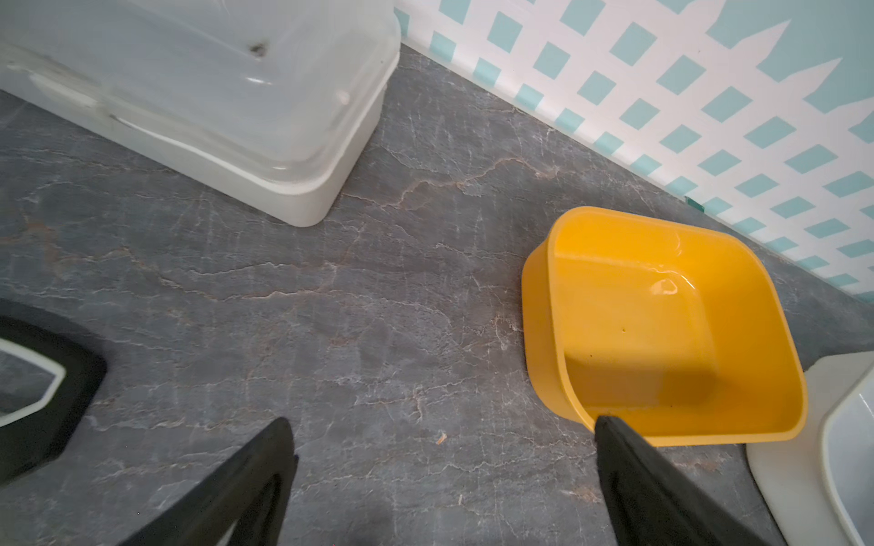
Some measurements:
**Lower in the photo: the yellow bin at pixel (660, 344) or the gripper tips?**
the gripper tips

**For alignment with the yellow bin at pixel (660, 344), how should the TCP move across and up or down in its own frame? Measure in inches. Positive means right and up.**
[9, -5]

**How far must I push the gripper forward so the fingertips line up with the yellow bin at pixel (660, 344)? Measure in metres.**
0.18

